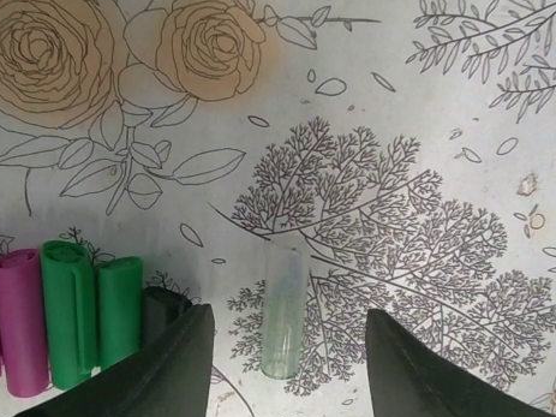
- Work out how far the gripper fingertips are from the green pen cap at [70, 278].
- 6.1 cm
- How far am I from the magenta cap at [10, 278], measured at the fingertips?
- 7.5 cm
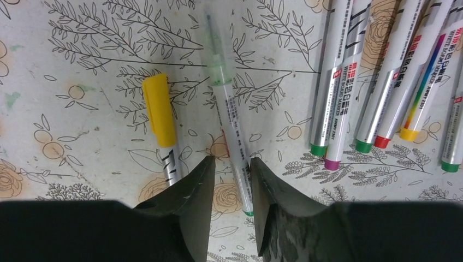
- Work out how far the gripper fingertips are from the yellow cap at [156, 96].
- 6.0 cm
- How far am I from the magenta cap at [332, 165], measured at the fingertips?
- 6.4 cm
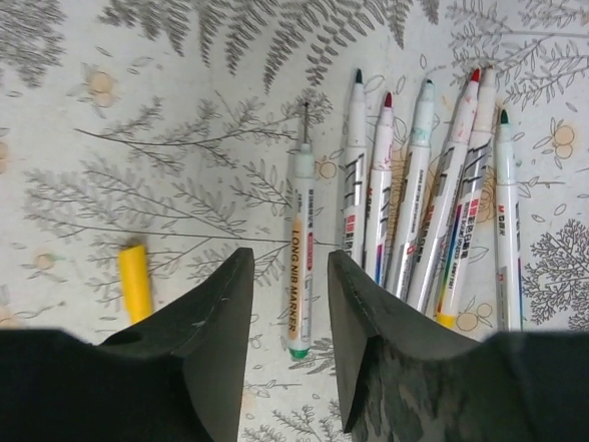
- Work out how far the gripper fingertips are from the yellow cap at [133, 256].
- 9.5 cm
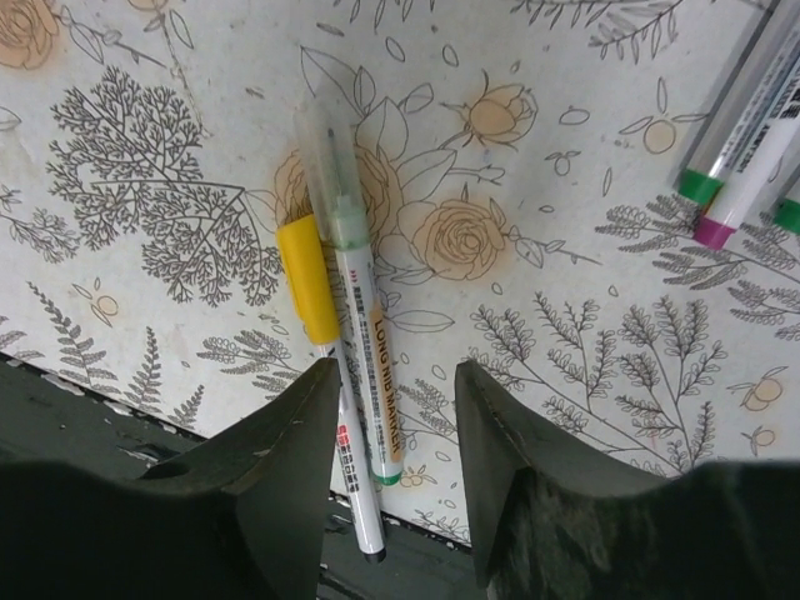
- Work out how far the gripper fingertips are from the yellow cap at [296, 236].
- 5.2 cm
